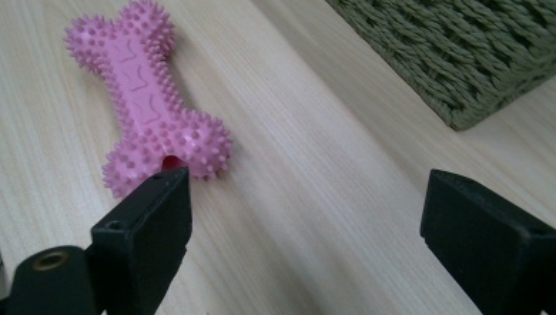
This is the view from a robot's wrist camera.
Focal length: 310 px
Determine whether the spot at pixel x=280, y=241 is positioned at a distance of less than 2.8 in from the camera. No
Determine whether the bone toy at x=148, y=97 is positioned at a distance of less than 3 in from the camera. No
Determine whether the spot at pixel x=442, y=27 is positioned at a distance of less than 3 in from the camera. No
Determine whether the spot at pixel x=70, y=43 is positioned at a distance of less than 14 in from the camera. Yes
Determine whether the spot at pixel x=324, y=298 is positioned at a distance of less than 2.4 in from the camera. No
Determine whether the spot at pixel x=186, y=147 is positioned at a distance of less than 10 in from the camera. Yes
